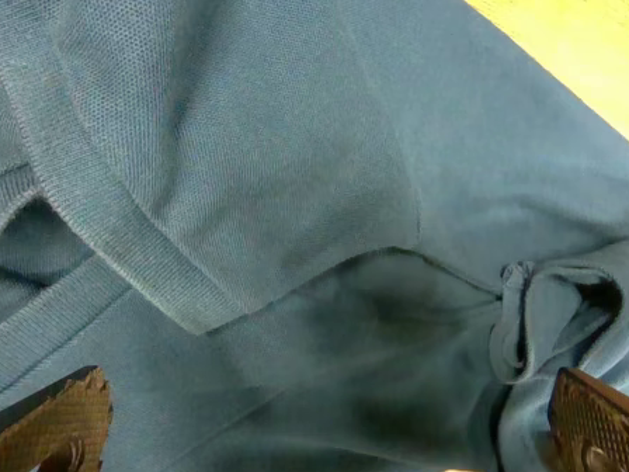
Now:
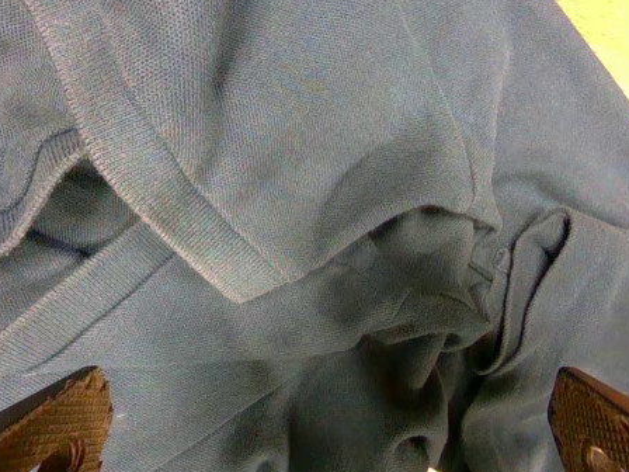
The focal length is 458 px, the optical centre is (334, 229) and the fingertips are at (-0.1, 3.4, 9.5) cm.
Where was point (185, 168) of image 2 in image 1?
[141, 204]
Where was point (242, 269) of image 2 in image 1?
[199, 301]
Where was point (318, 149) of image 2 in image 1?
[275, 185]
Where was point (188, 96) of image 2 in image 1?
[144, 136]
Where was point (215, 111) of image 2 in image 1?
[172, 149]
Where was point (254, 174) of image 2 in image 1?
[212, 209]
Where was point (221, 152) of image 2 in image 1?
[178, 188]
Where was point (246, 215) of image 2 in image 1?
[204, 248]
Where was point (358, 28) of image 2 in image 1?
[315, 71]
